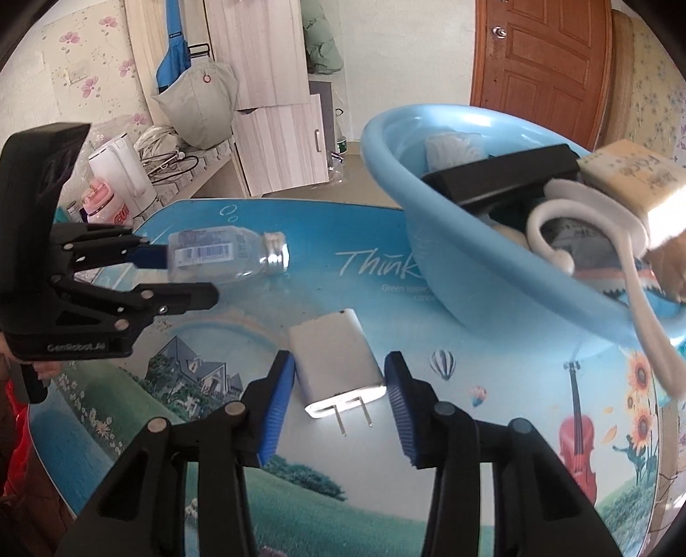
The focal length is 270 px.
d(the surface at (340, 237), the surface at (224, 396)) (mm): 147
the surface at (224, 396) z distance from camera (mm): 132
how much farther the surface at (155, 162) is than the surface at (470, 345) (mm): 547
less depth (the surface at (404, 463) vs the surface at (244, 322)): surface at (404, 463)
the surface at (340, 237) z-depth (mm): 217
estimated depth of the surface at (195, 432) (mm): 63
straight-line distance the surface at (195, 432) to the surface at (244, 322) (mm): 107
